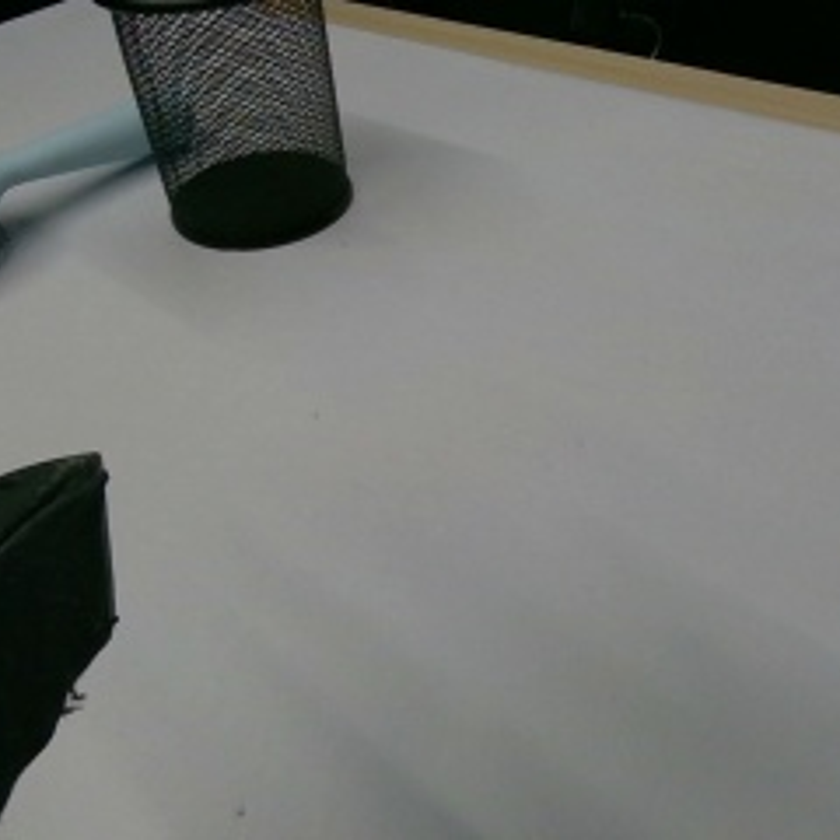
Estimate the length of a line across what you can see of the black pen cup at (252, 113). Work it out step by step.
True span ≈ 7.6 cm
Edge pixels: (148, 130), (335, 100)
Apparent span = √((335 - 148)² + (130 - 100)²) = 189 px
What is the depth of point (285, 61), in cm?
28.2
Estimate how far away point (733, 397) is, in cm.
23.4
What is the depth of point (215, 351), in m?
0.27
